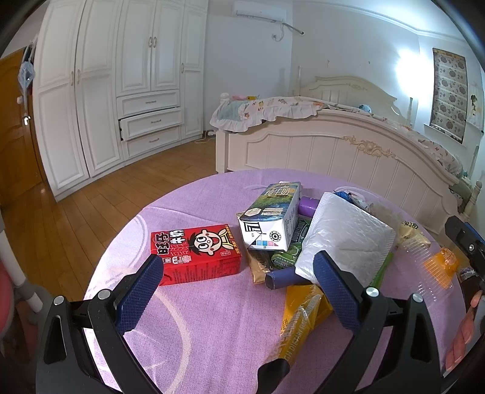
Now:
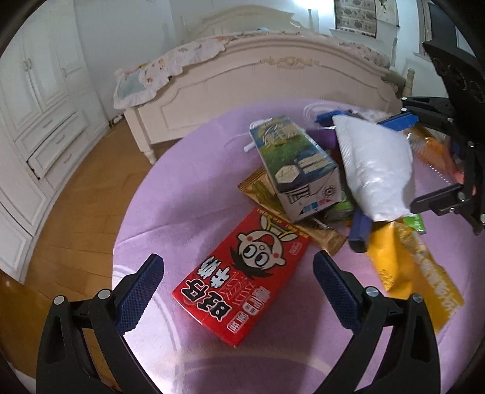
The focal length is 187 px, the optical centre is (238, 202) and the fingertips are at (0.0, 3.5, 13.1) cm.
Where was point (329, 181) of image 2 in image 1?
[274, 228]
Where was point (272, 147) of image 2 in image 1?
[265, 197]
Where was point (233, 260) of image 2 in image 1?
[190, 237]
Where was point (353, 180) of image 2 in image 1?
[305, 241]
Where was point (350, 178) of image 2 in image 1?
[305, 239]
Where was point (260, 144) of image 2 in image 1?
[262, 193]
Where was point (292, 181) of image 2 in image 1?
[250, 215]
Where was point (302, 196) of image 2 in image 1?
[255, 230]
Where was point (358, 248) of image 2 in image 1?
[268, 283]
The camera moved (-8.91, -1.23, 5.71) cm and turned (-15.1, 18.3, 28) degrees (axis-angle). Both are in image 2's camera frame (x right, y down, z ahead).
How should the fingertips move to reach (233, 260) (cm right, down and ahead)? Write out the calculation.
In image 1: (190, 237)
Lens distortion: small
Corrected for the turn = (190, 237) rotated by (15.1, -18.3, -28) degrees = (137, 226)
Shift in x = 137 - 233 = -96 px
Pixels from centre = 137 - 238 = -101 px
Depth = (focal length * move right - pixels from centre * move ahead) / shift = (187 * (-8.91) - (-101) * 5.71) / (-96) = (-1666.17 - (-576.71)) / (-96) = -1089.46 / (-96) = 11.3 cm
Right of the camera = (x - centre x) * depth / focal length = (233 - 238) * 11.3 / 187 = -0.3 cm
Down from the camera = (y - centre y) * depth / focal length = (260 - 202) * 11.3 / 187 = 3.5 cm
Offset = (right, down, depth) - fingertips = (-0.3, 3.5, 11.3) - (0.0, 3.5, 13.1) = (-0.3, 0.0, -1.8) cm
Between the fingers? yes
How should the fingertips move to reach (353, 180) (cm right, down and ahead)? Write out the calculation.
In image 1: (305, 241)
Lens distortion: too large to triangulate
Depth by eye ~ 12.2 cm
Right of the camera ~ 8.7 cm
Down from the camera ~ -1.7 cm
Offset = (right, down, depth) - fingertips = (8.7, -1.7, 12.2) - (0.0, 3.5, 13.1) = (8.7, -5.2, -0.9) cm
Between the fingers? no
